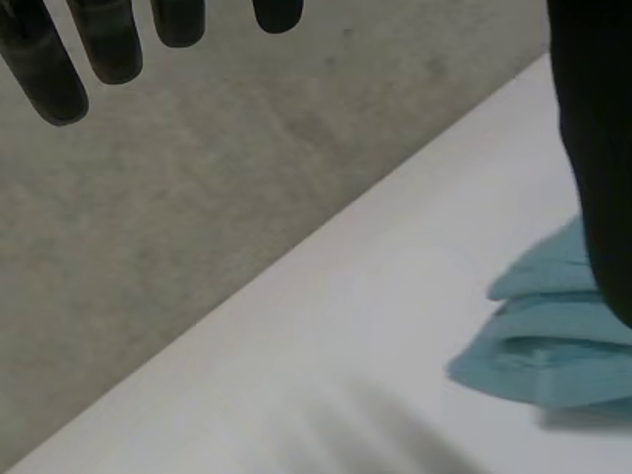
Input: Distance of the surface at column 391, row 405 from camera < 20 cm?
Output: No.
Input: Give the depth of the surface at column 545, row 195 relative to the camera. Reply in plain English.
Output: The camera is 47.4 cm from the surface at column 545, row 195.
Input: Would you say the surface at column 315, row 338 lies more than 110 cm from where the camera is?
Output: No.
